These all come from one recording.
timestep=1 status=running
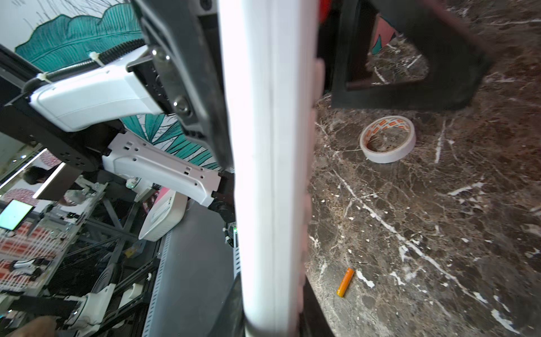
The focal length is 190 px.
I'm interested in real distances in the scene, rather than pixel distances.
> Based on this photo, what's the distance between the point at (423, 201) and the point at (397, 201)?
About 0.033 m.
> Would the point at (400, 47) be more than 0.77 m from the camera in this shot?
no
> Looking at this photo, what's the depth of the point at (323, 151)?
0.472 m, roughly.
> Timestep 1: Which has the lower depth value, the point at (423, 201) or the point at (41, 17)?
The point at (423, 201) is closer.
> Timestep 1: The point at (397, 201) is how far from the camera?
Depth: 0.314 m.
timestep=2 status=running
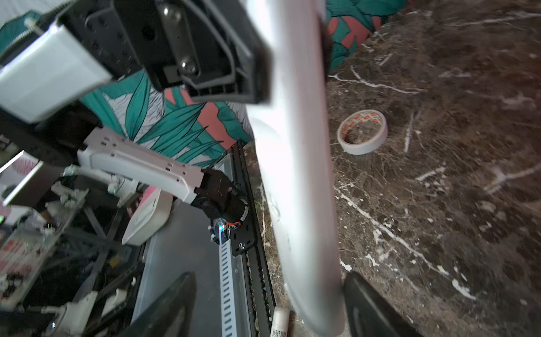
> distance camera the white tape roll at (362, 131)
Close to 0.404 m.
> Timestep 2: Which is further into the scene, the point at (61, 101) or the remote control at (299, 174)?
The point at (61, 101) sits farther back.
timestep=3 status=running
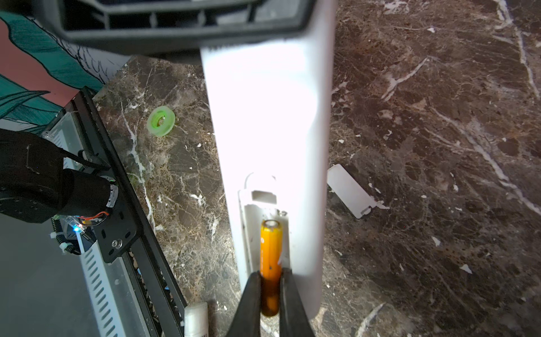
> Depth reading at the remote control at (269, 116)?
Approximately 0.069 m.
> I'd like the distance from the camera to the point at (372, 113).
0.234 m or so.
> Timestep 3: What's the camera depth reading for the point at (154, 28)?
That's 0.058 m.
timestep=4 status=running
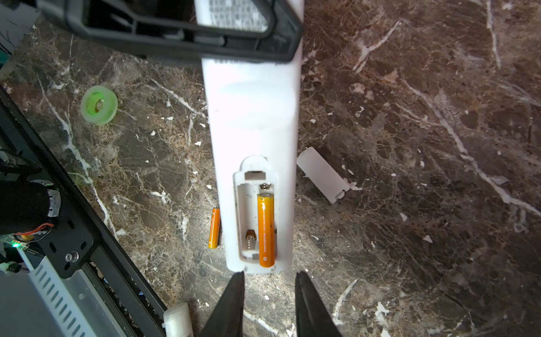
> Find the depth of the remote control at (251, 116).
0.098 m from the camera.
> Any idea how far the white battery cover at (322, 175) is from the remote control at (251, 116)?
Estimated: 0.130 m.
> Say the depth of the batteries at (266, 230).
Looks like 0.117 m.
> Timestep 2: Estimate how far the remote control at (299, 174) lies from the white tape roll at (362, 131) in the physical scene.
I get 0.397 m.
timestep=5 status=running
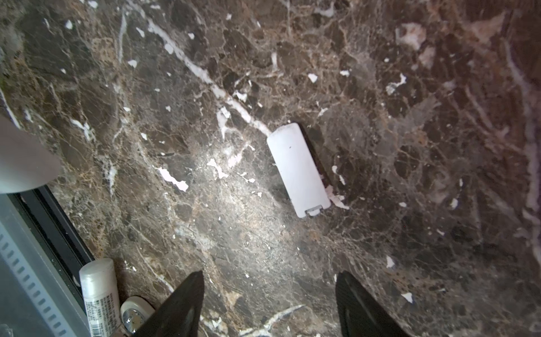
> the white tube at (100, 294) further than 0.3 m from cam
no
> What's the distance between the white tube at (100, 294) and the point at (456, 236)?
About 0.300 m.
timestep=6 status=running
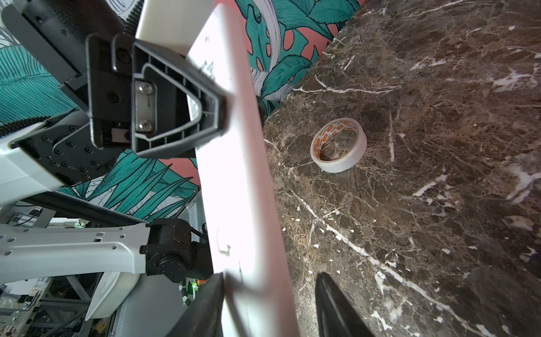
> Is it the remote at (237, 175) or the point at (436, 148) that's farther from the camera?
Probably the point at (436, 148).
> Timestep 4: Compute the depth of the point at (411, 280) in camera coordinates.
Maybe 0.186 m.
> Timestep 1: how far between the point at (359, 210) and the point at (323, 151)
About 0.173 m apart.
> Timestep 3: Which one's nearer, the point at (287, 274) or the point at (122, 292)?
It's the point at (287, 274).
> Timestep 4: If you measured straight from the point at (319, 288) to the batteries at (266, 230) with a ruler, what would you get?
They're about 0.128 m apart.
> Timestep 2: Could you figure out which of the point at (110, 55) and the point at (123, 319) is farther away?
The point at (123, 319) is the more distant one.
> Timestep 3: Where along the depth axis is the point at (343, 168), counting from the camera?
0.223 m.
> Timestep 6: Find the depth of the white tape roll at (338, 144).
Close to 0.343 m.
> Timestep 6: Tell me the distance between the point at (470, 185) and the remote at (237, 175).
Around 0.257 m.
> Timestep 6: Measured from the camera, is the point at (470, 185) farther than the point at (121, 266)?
no
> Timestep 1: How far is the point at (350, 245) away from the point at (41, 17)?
Around 0.801 m, point to point.
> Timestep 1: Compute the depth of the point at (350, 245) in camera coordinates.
0.327 m from the camera.
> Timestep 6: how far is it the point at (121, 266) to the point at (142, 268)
Around 0.030 m, point to point.
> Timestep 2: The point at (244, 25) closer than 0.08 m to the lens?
yes
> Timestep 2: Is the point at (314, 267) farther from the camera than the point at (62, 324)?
no
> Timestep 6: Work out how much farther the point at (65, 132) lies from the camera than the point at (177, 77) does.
The gap is 0.079 m.
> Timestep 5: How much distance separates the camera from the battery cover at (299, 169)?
The camera is 0.133 m from the battery cover at (299, 169).
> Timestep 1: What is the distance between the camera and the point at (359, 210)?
Close to 0.345 m.
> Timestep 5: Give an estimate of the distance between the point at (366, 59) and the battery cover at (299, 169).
My estimate is 0.077 m.
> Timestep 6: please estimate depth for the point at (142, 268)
It's 0.301 m away.
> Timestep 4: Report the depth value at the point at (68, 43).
It's about 0.305 m away.
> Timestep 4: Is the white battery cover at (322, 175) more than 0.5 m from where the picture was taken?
no
